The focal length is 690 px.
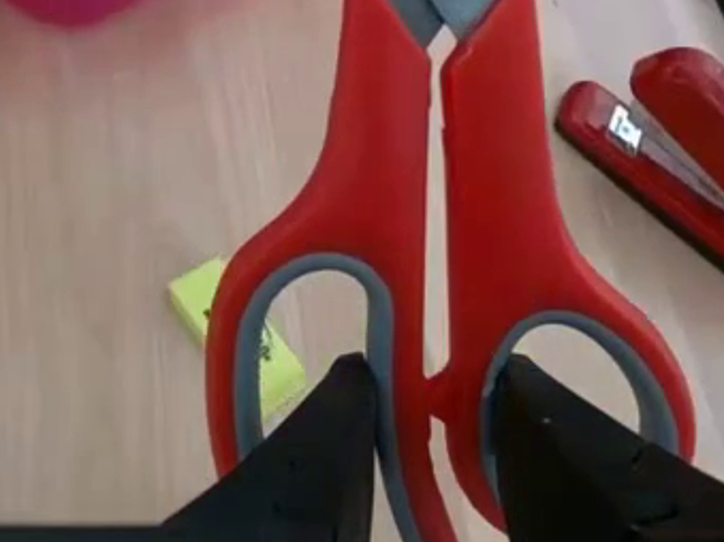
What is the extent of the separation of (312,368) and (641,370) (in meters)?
0.14

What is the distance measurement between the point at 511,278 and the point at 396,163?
22mm

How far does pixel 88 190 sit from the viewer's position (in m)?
0.21

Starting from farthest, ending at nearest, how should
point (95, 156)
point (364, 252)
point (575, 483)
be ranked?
1. point (95, 156)
2. point (364, 252)
3. point (575, 483)

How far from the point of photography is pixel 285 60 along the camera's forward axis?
27.1cm

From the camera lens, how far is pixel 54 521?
0.17 metres

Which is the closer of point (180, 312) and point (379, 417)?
point (379, 417)

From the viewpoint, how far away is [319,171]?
0.300 feet

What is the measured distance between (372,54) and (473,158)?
0.02 m

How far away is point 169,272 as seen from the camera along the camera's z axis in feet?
0.70

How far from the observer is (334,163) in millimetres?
90

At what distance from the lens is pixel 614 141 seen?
32.9cm

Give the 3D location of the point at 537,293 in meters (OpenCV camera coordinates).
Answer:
(0.024, 0.003, 0.094)

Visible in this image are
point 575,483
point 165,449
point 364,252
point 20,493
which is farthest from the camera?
point 165,449

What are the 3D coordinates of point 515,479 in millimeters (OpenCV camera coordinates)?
(19, 26, 87)

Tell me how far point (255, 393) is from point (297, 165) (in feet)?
0.54

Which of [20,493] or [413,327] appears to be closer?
[413,327]

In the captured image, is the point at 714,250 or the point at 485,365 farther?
the point at 714,250

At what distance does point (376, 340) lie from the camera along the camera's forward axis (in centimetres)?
9.6

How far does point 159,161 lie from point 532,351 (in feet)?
0.51

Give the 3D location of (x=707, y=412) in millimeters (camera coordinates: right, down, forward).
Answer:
(151, 62, 301)

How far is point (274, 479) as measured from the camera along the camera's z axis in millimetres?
66
